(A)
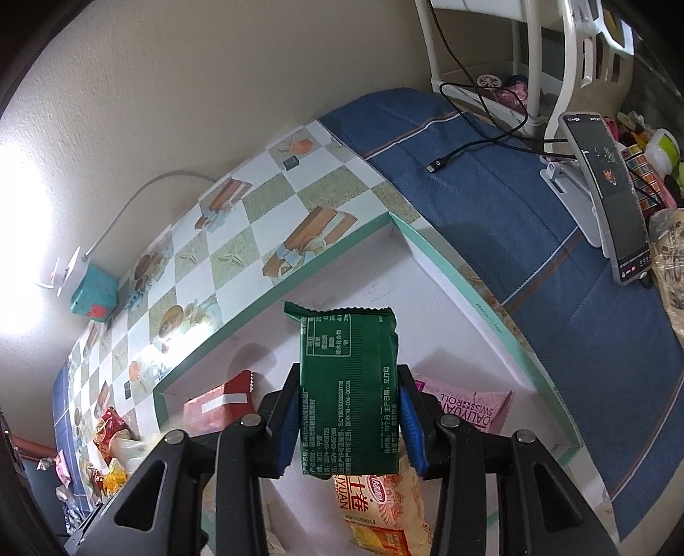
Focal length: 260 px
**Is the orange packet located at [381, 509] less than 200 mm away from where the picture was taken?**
Yes.

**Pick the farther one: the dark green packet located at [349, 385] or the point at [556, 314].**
The point at [556, 314].

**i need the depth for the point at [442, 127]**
272 mm.

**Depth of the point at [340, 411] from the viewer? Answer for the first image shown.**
93 mm.

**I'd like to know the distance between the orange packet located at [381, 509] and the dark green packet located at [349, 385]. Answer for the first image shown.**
79 mm.

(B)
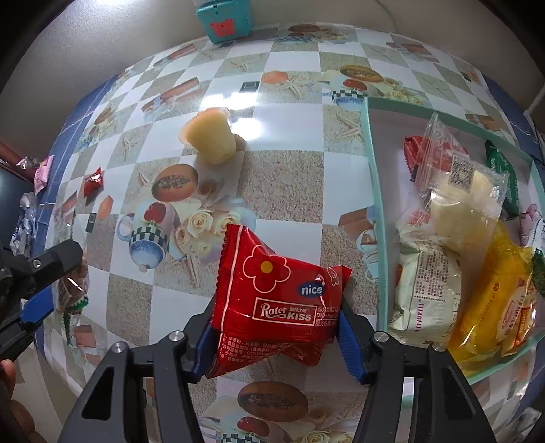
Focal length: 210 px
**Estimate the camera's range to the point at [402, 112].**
135 mm.

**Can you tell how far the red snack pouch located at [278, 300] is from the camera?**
84 mm.

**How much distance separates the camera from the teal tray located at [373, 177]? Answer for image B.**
129 mm.

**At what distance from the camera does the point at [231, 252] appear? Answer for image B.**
86 mm.

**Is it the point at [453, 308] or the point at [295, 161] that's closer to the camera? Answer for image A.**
The point at [453, 308].

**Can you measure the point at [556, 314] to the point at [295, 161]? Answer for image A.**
346 mm.

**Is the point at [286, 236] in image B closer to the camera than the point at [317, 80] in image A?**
Yes.

